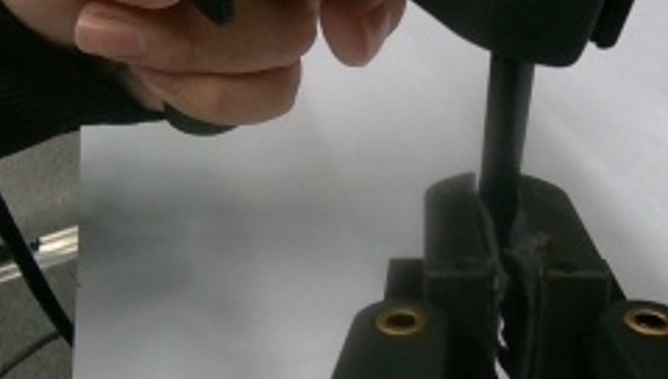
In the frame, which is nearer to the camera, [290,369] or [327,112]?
[290,369]

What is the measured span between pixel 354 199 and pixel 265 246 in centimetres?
5.2

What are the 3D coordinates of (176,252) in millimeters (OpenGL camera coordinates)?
(-79, -33, -329)

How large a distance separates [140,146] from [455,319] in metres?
0.363

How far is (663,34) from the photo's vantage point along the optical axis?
36.4 centimetres

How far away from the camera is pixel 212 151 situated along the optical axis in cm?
38.6

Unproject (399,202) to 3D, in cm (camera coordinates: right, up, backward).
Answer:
(3.5, -0.7, -31.4)

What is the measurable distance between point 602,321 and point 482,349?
0.053ft

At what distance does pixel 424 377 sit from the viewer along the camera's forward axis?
0.062m

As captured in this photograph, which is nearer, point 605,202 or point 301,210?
point 605,202

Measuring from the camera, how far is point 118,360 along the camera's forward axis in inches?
11.25

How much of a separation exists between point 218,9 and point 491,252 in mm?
77

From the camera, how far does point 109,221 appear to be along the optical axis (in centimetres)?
36.1

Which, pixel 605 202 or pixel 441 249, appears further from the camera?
pixel 605 202

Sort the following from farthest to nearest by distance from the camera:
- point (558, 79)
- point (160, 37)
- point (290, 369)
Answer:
1. point (558, 79)
2. point (290, 369)
3. point (160, 37)

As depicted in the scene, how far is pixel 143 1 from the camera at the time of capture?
0.133 meters

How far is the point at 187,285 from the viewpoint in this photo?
30.9cm

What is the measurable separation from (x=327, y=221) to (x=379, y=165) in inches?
1.86

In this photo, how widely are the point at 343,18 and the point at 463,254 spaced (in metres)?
0.077

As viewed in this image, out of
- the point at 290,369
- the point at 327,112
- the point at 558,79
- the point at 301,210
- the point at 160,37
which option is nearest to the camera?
the point at 160,37

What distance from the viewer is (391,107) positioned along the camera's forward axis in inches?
14.79

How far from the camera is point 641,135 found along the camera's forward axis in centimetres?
30.3

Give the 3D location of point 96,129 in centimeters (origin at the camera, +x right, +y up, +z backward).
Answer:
(-15.8, 4.0, -44.0)
